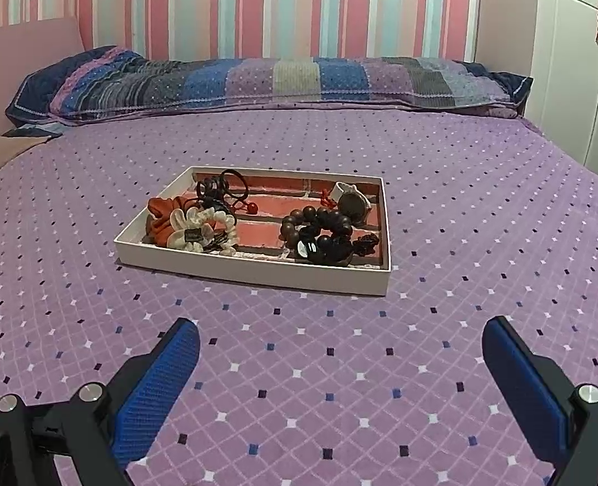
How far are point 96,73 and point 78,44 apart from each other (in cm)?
60.8

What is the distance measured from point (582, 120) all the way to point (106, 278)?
167.0 cm

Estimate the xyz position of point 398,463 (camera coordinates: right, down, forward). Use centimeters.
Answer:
(6.4, 15.7, 19.9)

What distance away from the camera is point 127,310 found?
0.338 metres

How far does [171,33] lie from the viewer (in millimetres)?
1536

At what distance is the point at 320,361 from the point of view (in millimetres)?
288

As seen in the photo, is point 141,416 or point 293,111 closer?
point 141,416

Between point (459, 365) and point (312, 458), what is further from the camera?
point (459, 365)

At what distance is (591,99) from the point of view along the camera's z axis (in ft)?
3.171

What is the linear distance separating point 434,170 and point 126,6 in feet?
6.317

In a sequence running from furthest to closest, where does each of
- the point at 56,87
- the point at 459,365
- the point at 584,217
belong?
the point at 56,87
the point at 584,217
the point at 459,365

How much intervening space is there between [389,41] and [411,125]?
91.6 centimetres

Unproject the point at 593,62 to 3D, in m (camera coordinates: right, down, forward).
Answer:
(1.200, -0.744, 0.876)

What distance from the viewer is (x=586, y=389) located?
5.6 cm

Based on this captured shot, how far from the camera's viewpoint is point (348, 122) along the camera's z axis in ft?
3.099

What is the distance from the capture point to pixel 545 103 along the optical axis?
102.3cm

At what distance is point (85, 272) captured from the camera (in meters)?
0.389

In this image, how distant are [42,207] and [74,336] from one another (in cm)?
41.5

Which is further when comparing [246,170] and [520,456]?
[246,170]

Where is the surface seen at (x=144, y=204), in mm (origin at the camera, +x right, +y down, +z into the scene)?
(-261, -62, 536)

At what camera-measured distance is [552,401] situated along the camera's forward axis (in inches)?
2.31

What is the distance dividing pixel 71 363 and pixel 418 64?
151.6 cm

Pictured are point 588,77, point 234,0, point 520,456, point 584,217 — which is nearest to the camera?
point 520,456
